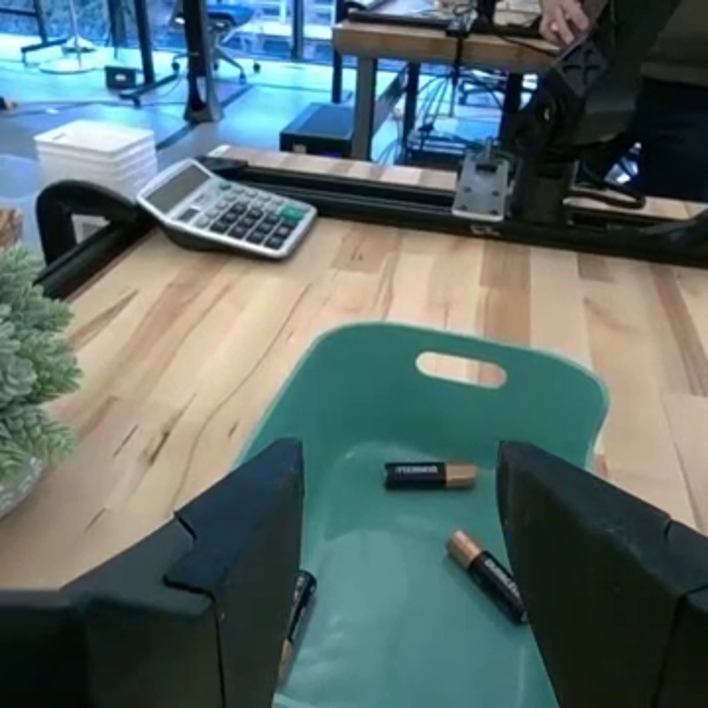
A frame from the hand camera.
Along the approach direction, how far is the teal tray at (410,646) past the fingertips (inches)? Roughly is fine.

5in

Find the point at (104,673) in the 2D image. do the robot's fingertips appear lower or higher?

Higher

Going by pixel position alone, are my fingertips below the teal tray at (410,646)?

No

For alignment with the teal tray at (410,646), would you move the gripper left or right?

Right

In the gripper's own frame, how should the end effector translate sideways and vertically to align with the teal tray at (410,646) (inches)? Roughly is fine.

Right 1in and down 6in

